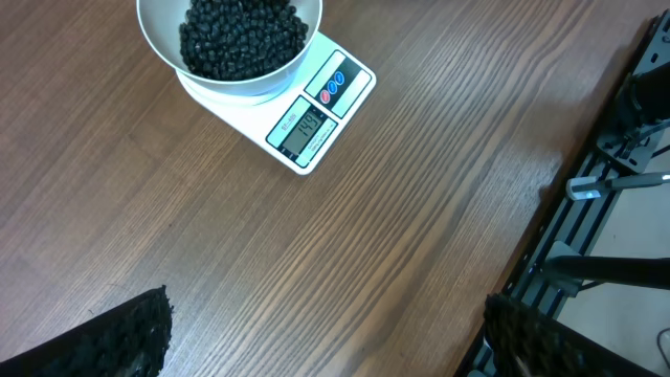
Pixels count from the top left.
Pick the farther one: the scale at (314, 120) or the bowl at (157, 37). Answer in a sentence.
Of the scale at (314, 120) and the bowl at (157, 37), the more remote from the camera is the scale.
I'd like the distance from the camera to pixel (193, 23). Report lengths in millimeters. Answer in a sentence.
The depth of pixel (193, 23) is 353 millimeters.
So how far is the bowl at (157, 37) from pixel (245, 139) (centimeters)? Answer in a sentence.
Measured in 3D, the distance from the bowl at (157, 37) to pixel (245, 139) is 13.1 centimeters.
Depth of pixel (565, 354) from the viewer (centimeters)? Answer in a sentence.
The camera is separated from pixel (565, 354) by 6.7 centimeters.
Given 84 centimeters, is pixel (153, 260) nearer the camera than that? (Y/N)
Y
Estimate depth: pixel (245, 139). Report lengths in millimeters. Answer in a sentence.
Pixel (245, 139) appears at a camera distance of 393 millimeters.
